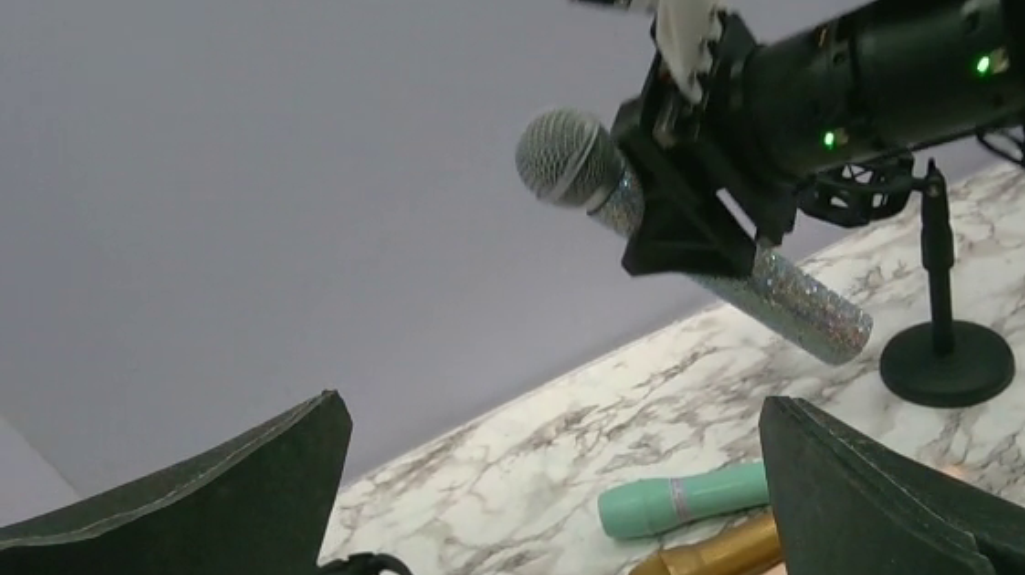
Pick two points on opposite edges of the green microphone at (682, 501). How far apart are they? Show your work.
Physical size: about 3.6 cm
Opposite edges: (679, 478), (686, 523)
Size in the image = sqrt((686 - 679)^2 + (523 - 478)^2) = 46 px
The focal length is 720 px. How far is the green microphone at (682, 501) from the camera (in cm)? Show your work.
Distance = focal length * physical size / size in the image = 720 * 3.6 / 46 = 56.3 cm
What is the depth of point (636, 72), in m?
0.71
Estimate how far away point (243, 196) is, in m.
0.64
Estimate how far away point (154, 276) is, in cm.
63.7
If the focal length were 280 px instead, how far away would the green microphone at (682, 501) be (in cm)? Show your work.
Distance = focal length * physical size / size in the image = 280 * 3.6 / 46 = 21.9 cm
